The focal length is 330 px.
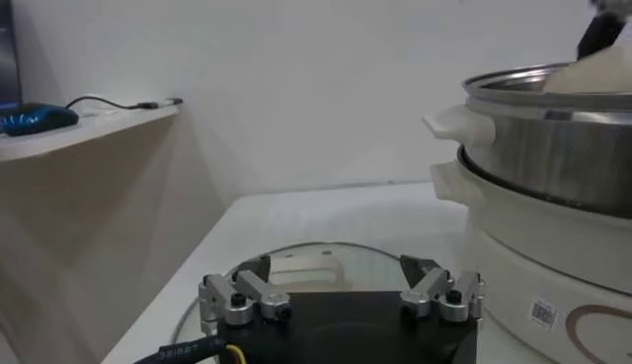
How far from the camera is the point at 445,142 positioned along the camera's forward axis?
63.3 centimetres

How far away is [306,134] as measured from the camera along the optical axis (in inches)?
25.86

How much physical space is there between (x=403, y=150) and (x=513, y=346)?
421 mm

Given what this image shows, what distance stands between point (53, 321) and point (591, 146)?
48.24 inches

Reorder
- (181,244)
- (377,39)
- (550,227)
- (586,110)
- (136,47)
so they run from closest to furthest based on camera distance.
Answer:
(586,110)
(550,227)
(377,39)
(136,47)
(181,244)

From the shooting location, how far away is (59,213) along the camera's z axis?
0.774 meters

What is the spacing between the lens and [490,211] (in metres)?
0.279

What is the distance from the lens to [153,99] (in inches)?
26.22

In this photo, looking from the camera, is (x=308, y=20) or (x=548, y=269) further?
(x=308, y=20)

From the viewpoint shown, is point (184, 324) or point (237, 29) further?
point (237, 29)

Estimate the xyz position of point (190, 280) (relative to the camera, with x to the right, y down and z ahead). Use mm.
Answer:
(-175, 129, 437)

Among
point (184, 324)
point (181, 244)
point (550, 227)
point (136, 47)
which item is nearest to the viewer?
point (550, 227)

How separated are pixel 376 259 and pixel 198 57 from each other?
50.6cm

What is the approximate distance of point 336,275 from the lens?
12.85 inches

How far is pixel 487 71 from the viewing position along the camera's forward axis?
1.912ft

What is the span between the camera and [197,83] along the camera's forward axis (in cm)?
64.5

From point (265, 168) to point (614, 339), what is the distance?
0.585 meters

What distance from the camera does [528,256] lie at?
0.254 meters

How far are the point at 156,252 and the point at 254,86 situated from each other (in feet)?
1.554

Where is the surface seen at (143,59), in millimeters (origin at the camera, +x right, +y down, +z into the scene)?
(-350, -249, 641)

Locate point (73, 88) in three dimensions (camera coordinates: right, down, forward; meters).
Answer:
(-0.516, -0.202, 0.675)

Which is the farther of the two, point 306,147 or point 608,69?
point 306,147

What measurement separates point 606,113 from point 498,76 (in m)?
0.205
